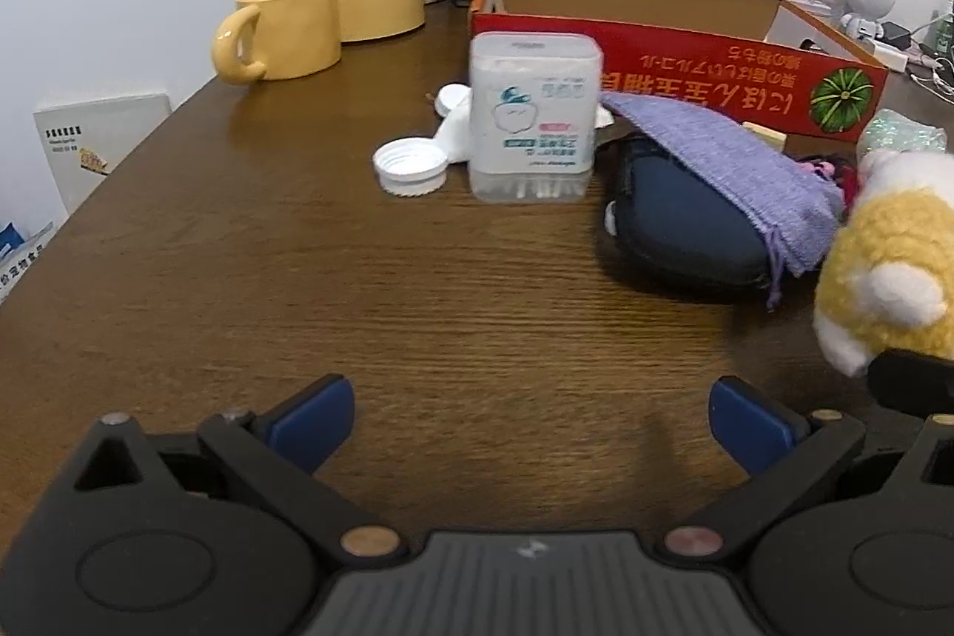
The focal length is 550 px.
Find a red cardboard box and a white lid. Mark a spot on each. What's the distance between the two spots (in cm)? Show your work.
Red cardboard box: pixel (753, 58), depth ≈ 35.2 cm
White lid: pixel (411, 165), depth ≈ 28.4 cm
Gap across the image ≈ 23.8 cm
Depth gap = 35.2 - 28.4 = 6.8 cm
Straight-line distance = √(gap across the image² + depth gap²) = √(23.8² + 6.8²) = 24.8 cm
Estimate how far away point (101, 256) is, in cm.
23.3
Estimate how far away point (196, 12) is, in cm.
71.1
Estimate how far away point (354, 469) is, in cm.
16.4
